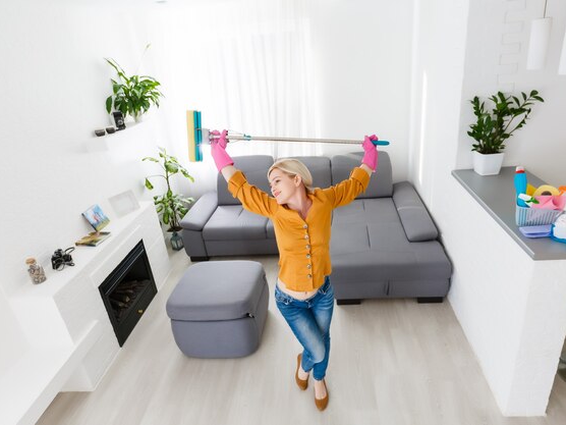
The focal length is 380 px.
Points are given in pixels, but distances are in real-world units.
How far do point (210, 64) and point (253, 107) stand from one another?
64 cm

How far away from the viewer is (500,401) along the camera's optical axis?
2.14 meters

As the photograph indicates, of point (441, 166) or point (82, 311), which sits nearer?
point (82, 311)

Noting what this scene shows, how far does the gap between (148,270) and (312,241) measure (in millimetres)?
2054

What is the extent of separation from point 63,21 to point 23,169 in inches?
48.1

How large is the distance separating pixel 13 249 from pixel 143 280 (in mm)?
1239

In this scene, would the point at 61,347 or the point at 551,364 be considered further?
the point at 61,347

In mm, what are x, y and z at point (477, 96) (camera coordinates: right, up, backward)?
(1236, 736, -2411)

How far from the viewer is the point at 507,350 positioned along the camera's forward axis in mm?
2031

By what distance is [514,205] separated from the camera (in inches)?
82.0

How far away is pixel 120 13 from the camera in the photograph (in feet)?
11.8

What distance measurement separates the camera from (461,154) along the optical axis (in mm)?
2595

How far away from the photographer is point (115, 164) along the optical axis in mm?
3388

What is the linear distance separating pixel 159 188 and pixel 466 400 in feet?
11.1

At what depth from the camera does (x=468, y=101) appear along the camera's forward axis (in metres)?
2.43

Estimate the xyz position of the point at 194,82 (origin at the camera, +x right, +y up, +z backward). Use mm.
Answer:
(-979, 1451, -4303)

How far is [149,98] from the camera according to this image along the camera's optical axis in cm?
349

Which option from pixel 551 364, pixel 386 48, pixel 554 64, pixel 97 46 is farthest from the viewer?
pixel 386 48

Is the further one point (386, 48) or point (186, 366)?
point (386, 48)

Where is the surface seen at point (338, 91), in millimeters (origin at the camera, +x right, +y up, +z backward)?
(606, 1321, -4179)

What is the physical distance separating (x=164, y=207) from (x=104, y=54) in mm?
1513

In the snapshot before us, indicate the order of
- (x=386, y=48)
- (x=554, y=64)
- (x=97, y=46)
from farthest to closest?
1. (x=386, y=48)
2. (x=97, y=46)
3. (x=554, y=64)

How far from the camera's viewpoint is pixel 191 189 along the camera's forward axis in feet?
15.5
